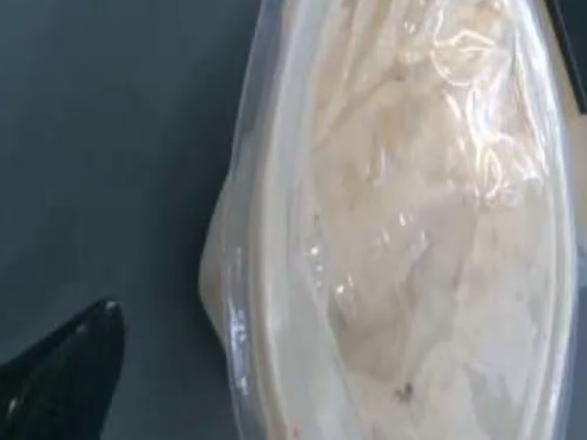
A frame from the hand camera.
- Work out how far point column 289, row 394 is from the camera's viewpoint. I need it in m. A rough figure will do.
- 0.09 m.
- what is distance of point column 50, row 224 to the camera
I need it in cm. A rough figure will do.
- 13 cm.
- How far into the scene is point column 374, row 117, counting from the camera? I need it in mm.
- 204 mm.
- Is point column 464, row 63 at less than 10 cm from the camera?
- No.
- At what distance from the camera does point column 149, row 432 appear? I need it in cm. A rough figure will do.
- 15 cm.
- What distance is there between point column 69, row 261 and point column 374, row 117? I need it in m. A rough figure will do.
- 0.11 m.
